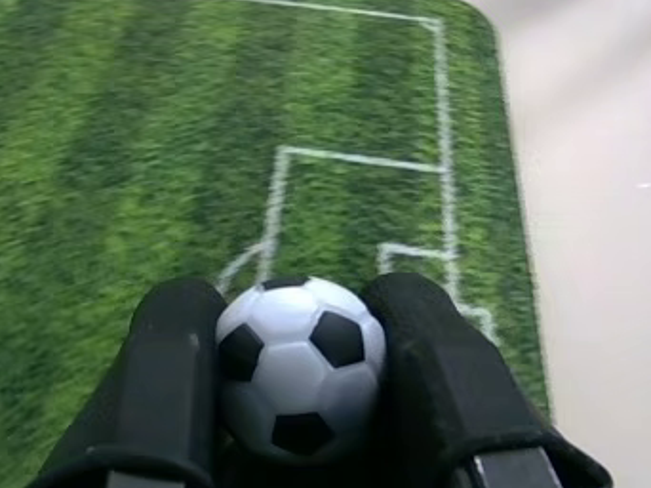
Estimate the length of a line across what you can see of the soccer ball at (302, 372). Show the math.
True size ≈ 2.0 cm
Edges: (297, 283), (309, 462)
Size in pixels = √((309 − 297)² + (462 − 283)²) = 179 px
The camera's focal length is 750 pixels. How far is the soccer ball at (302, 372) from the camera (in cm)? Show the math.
Distance from the camera = focal length × true size ÷ size in pixels = 750 × 2.0 ÷ 179 = 8.4 cm
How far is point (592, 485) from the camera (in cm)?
6.3
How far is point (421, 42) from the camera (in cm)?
16.9
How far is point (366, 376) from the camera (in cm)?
8.0
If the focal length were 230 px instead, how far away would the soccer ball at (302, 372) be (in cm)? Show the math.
Distance from the camera = focal length × true size ÷ size in pixels = 230 × 2.0 ÷ 179 = 2.6 cm
